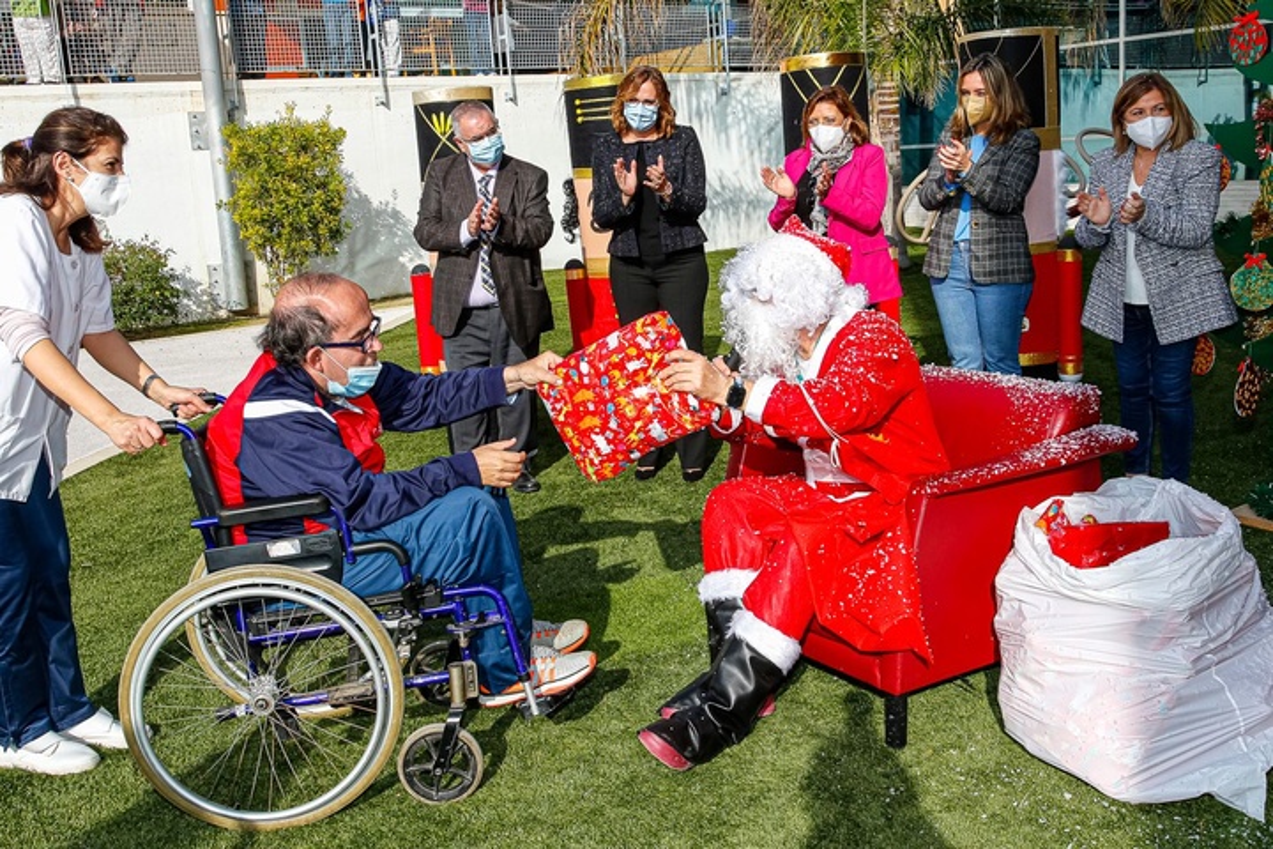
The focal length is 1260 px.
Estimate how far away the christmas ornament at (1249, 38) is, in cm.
477.3
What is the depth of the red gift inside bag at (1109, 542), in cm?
327.5
